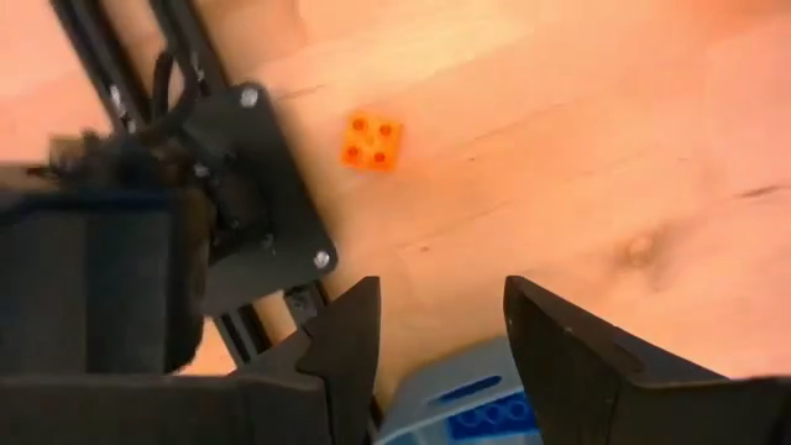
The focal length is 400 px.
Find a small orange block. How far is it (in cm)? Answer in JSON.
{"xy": [372, 139], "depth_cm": 25.2}
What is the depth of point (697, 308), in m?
0.286
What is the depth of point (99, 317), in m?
0.121
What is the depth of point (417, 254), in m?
0.286
